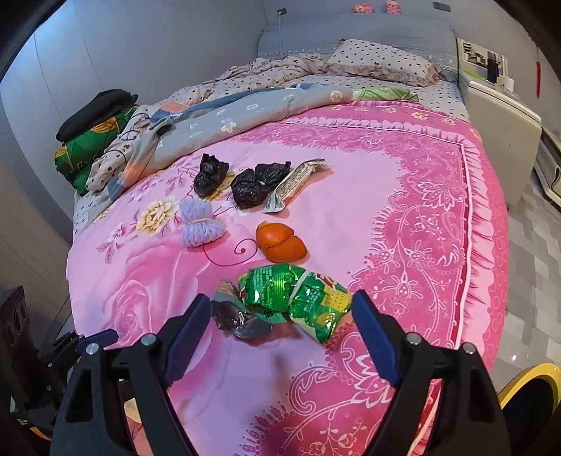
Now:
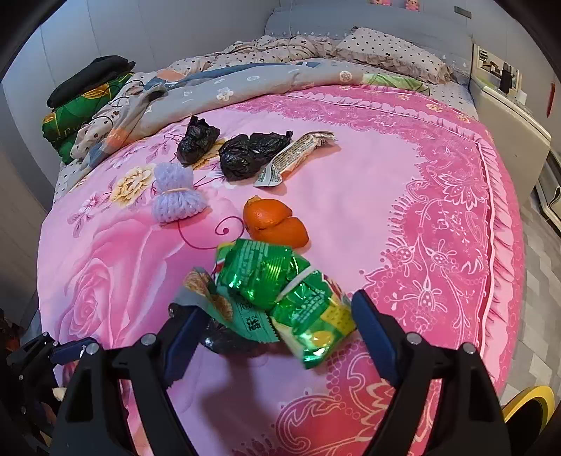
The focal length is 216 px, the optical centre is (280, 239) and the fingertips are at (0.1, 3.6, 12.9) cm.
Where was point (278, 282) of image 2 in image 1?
[285, 290]
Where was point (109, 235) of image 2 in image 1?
[142, 260]
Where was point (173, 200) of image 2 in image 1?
[198, 228]
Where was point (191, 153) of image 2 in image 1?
[207, 187]
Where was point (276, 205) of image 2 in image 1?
[281, 227]
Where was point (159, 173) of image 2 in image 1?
[184, 207]
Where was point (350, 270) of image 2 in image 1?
[340, 271]
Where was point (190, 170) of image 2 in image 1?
[209, 203]
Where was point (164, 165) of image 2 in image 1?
[187, 200]
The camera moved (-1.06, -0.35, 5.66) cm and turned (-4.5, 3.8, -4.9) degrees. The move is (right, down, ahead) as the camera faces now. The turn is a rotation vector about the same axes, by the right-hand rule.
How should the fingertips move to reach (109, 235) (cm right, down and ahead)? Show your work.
Match in image 1: (142, 260)
Lens distortion: too large to triangulate
Estimated depth: about 22.9 cm
Right of the camera: about -23.7 cm
Down from the camera: about -0.4 cm
Offset = (right, down, depth) - fingertips = (-23.7, -0.4, 22.9) - (0.1, 3.6, 12.9) = (-23.8, -4.0, 10.0) cm
If I closed now, would that point be between the fingertips? no
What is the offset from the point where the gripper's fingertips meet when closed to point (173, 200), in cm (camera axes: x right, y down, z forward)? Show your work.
Match in image 1: (198, 228)
Lens distortion: too large to triangulate
Estimated depth: about 21.2 cm
Right of the camera: about -11.7 cm
Down from the camera: about -4.3 cm
Offset = (right, down, depth) - fingertips = (-11.7, -4.3, 21.2) - (0.1, 3.6, 12.9) = (-11.8, -7.9, 8.3) cm
If I closed now, would that point be between the fingertips? no
